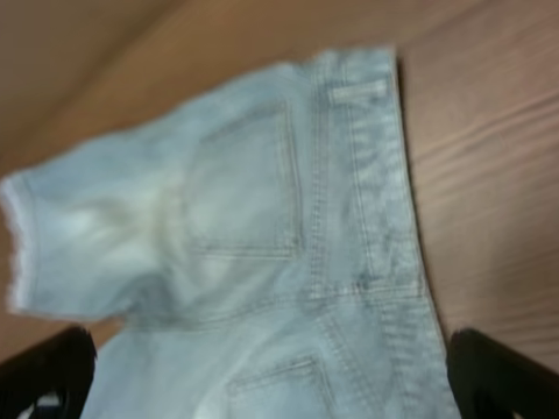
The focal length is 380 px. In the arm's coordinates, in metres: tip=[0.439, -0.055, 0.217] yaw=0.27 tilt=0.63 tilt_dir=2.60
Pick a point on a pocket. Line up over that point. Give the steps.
Pocket: pixel (241, 208)
Spot straight below the gripper: (400, 257)
Offset right in the picture ≈ -0.147 m
Offset up in the picture ≈ 0.039 m
Picture right, in the arm's axes = (cos(yaw), sin(yaw)) = (cos(0.27), sin(0.27)) = (0.964, 0.267)
Picture up, in the arm's axes = (-sin(yaw), cos(yaw)) = (-0.267, 0.964)
Move = offset right * picture right + offset up * picture up = -0.147 * (0.964, 0.267) + 0.039 * (-0.267, 0.964) = (-0.152, -0.002) m
New position = tip + move = (0.439, -0.055) + (-0.152, -0.002) = (0.287, -0.057) m
Distance to move = sqrt((-0.152)^2 + (-0.002)^2) = 0.152 m
Lined up before the move (within 0.02 m)? 0.152 >= 0.02, so no
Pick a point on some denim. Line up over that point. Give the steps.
Denim: pixel (216, 226)
Spot straight below the gripper: (400, 257)
Offset right in the picture ≈ -0.178 m
Offset up in the picture ≈ 0.021 m
Picture right, in the arm's axes = (cos(yaw), sin(yaw)) = (cos(0.27), sin(0.27)) = (0.964, 0.267)
Picture up, in the arm's axes = (-sin(yaw), cos(yaw)) = (-0.267, 0.964)
Move = offset right * picture right + offset up * picture up = -0.178 * (0.964, 0.267) + 0.021 * (-0.267, 0.964) = (-0.177, -0.027) m
New position = tip + move = (0.439, -0.055) + (-0.177, -0.027) = (0.262, -0.082) m
Distance to move = sqrt((-0.177)^2 + (-0.027)^2) = 0.179 m
Lined up before the move (within 0.02 m)? 0.179 >= 0.02, so no
